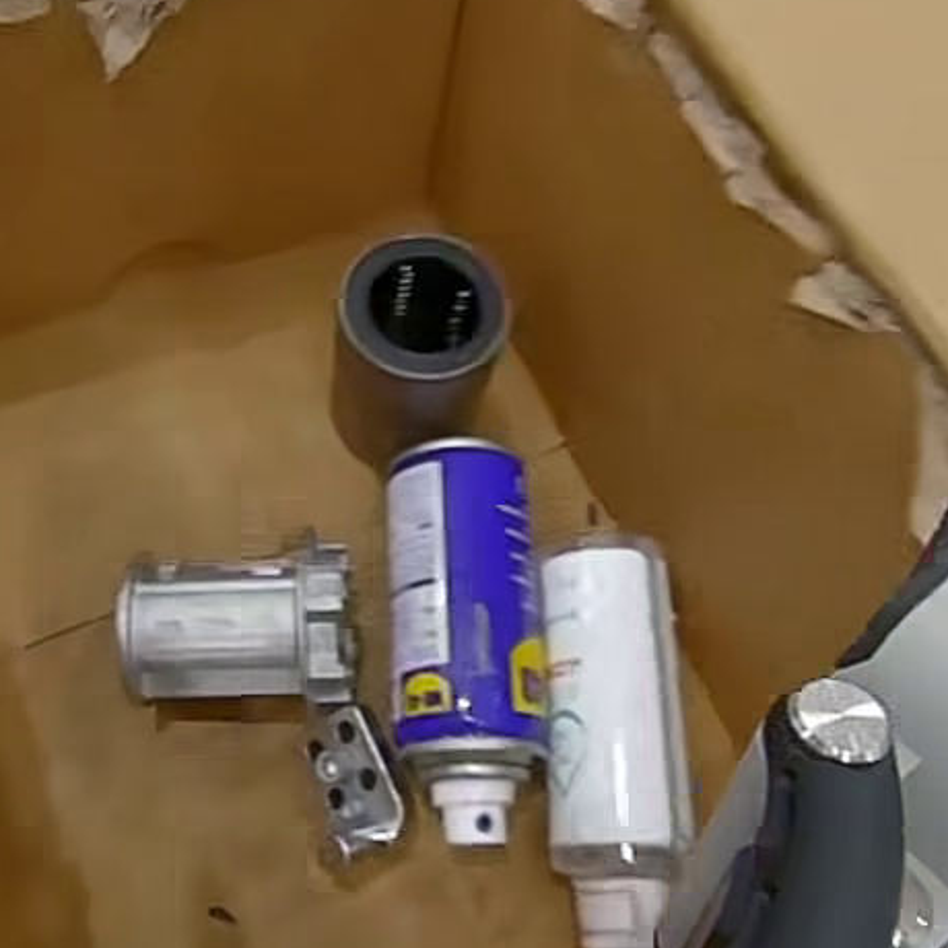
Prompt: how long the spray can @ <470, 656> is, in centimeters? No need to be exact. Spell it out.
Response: Eleven centimetres.

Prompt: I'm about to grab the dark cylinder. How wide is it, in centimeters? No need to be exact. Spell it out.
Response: Five centimetres.

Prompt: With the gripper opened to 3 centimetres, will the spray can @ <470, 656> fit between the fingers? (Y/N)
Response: N.

